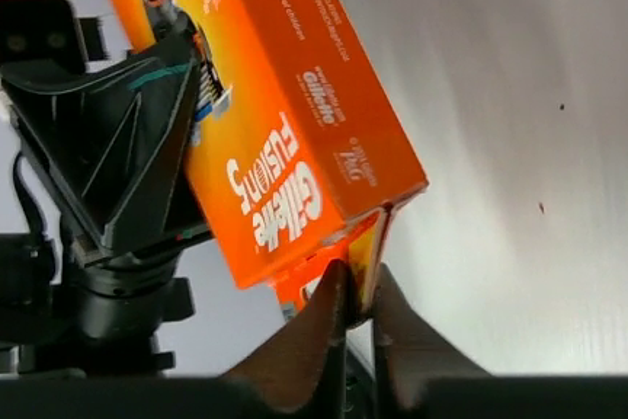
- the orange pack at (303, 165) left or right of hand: Left.
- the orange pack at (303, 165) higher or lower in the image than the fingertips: Higher.
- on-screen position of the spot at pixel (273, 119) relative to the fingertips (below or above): Above.
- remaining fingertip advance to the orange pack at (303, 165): 7 mm.
